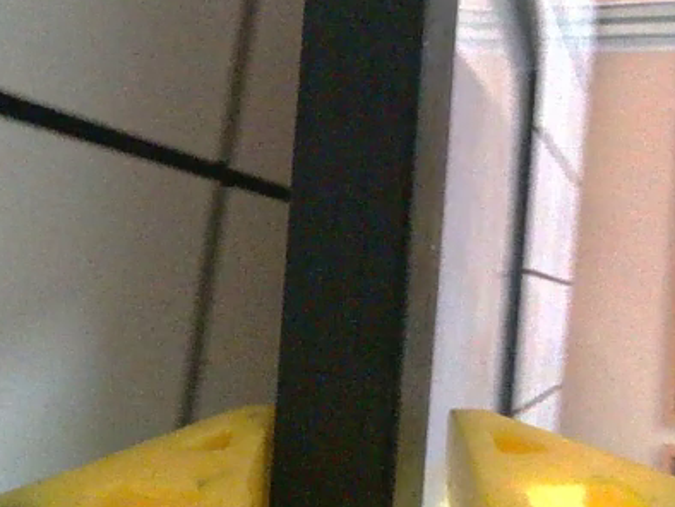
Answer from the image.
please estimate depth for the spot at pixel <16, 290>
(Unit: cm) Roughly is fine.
11
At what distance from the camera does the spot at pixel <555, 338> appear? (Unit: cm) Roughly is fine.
63
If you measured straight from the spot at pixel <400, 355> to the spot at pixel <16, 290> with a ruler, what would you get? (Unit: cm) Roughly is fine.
7
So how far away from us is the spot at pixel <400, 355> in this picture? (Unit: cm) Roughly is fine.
8
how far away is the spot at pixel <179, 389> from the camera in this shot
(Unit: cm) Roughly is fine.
15
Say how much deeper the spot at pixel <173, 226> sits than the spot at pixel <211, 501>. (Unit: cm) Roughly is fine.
7
